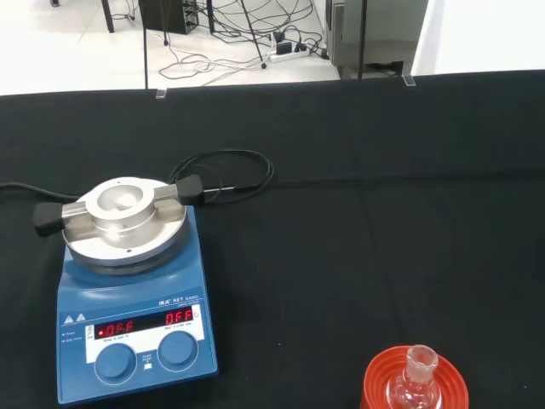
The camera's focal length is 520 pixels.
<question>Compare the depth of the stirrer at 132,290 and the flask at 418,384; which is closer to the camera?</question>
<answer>The flask.</answer>
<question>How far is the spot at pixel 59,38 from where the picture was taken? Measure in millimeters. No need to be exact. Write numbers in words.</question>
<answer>Two thousand nine hundred ninety-four millimetres.</answer>
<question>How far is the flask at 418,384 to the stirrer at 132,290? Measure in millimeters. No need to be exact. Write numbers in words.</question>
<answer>Three hundred thirteen millimetres.</answer>
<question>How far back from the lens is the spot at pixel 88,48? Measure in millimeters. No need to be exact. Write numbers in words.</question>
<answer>Two thousand eight hundred eighty-five millimetres.</answer>
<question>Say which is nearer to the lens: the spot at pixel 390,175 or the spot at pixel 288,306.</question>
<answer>The spot at pixel 288,306.</answer>
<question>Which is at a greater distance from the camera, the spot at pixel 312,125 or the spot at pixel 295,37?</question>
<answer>The spot at pixel 295,37.</answer>
